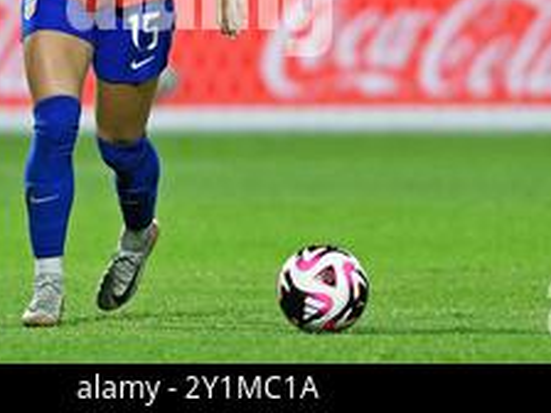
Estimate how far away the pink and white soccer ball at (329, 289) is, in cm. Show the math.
Edge pixels: (277, 288), (369, 288)
Physical span ≈ 28.1 cm
Span in the image = 369 - 277 = 92 px
Focal length ≈ 5640 px
Distance = focal length × physical span / span in the image = 5640 × 28.1 / 92 = 1722.7 cm
